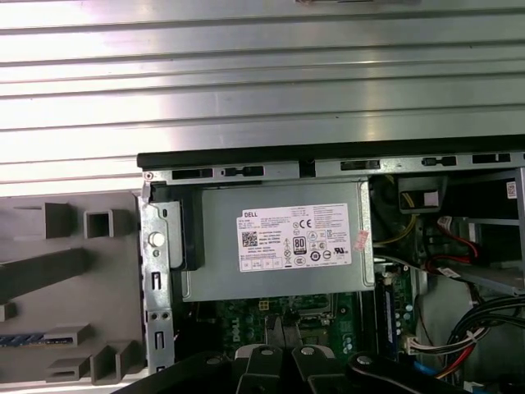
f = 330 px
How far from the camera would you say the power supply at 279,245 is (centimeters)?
22.4cm

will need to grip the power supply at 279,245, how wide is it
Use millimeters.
75mm

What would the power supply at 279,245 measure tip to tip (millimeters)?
107mm

